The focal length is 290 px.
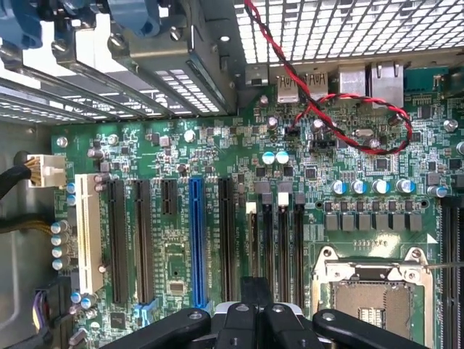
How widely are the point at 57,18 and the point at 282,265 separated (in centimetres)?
17.8

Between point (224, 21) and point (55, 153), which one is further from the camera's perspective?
point (55, 153)

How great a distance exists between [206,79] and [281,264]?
0.436 ft

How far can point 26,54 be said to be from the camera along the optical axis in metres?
0.099

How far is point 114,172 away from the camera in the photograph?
21.3cm

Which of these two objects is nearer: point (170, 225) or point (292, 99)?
point (292, 99)

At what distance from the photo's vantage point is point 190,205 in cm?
19.7

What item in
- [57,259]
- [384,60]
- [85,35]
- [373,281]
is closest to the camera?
[85,35]

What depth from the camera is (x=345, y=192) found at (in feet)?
0.627

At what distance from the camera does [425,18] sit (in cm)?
11.4

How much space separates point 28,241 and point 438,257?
282mm

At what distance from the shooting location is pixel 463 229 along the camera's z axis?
0.176m

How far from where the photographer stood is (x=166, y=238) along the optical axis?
21.0 centimetres

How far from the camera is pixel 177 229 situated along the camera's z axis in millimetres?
209

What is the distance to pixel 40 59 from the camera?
0.102m

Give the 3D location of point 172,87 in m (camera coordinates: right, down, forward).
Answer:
(-0.026, -0.041, 0.129)

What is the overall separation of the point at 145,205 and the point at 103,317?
0.096m

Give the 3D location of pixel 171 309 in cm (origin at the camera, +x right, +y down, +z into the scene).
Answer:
(-4.5, 9.7, 21.1)

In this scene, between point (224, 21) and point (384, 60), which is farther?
point (384, 60)

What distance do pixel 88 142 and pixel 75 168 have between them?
23mm

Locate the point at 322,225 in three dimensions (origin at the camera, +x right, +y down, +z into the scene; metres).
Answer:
(0.062, 0.032, 0.194)

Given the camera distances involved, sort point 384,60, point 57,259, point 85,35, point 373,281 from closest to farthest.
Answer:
point 85,35
point 384,60
point 373,281
point 57,259
